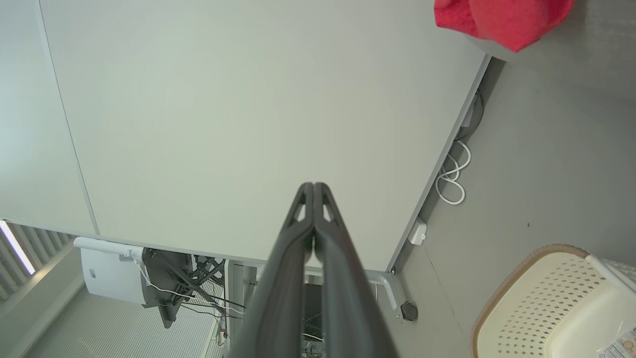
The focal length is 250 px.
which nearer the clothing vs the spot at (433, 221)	the clothing
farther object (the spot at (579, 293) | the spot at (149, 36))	the spot at (149, 36)
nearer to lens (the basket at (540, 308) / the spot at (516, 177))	the basket at (540, 308)
